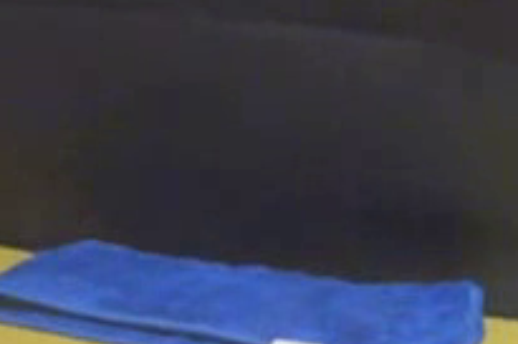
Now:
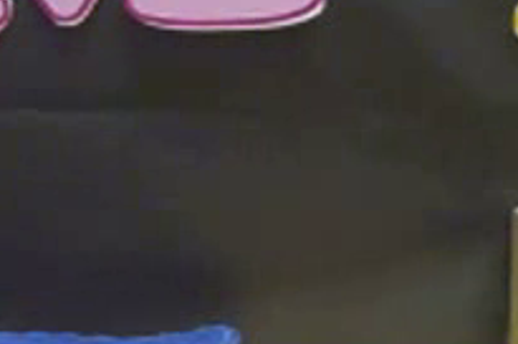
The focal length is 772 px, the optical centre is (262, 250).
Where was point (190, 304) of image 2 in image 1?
[439, 256]
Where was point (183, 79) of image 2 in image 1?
[484, 14]
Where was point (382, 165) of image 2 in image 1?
out of view
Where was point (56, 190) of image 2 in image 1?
[327, 117]
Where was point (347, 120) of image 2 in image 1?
out of view
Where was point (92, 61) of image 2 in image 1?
out of view
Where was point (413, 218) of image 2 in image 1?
out of view
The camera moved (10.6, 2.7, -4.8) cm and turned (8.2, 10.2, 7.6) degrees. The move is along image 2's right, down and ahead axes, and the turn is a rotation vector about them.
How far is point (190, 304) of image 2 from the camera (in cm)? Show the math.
Same point in image 1: (439, 256)
Lens distortion: too large to triangulate
Depth ≈ 64.8 cm
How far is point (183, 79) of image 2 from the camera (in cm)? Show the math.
Same point in image 1: (484, 14)
Lens distortion: too large to triangulate
Depth ≈ 58.6 cm
